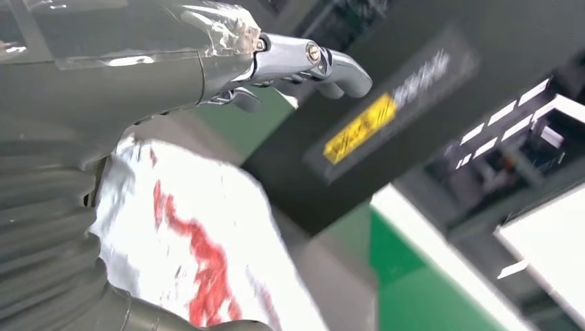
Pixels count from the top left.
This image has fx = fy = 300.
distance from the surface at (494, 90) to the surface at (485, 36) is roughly 0.05 m
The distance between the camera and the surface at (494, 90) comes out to 0.28 m.
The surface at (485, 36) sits 0.26 m from the camera.
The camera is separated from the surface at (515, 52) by 0.26 m.
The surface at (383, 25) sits 0.28 m from the camera.
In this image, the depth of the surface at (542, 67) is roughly 0.26 m.
